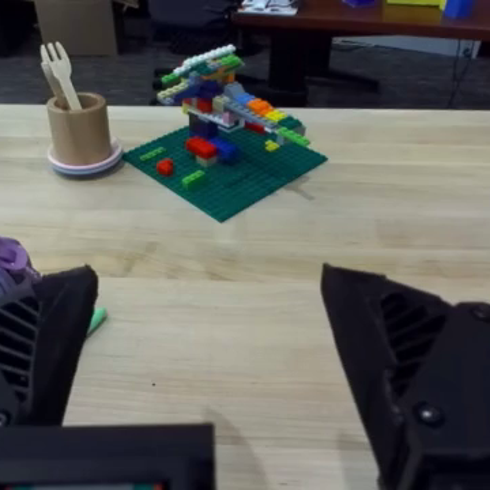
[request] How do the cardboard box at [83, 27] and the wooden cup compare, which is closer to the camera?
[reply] Closer: the wooden cup
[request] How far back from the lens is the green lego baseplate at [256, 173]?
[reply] About 51.1 centimetres from the camera.
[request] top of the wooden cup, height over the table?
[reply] Its top is 6.9 centimetres up.
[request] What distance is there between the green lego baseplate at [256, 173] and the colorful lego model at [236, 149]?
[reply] Close to 3.3 centimetres.
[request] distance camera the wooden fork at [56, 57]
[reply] 50.8 centimetres, roughly.
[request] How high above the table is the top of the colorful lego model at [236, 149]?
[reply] Its top is 10.0 centimetres up.
